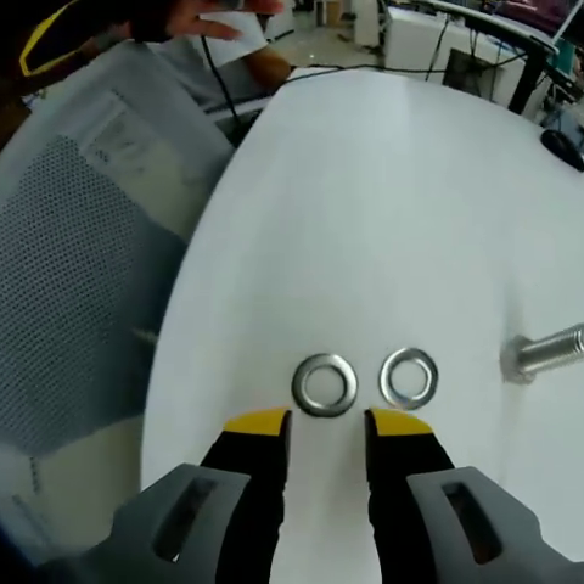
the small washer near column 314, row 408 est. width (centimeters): 4
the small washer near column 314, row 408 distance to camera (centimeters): 13
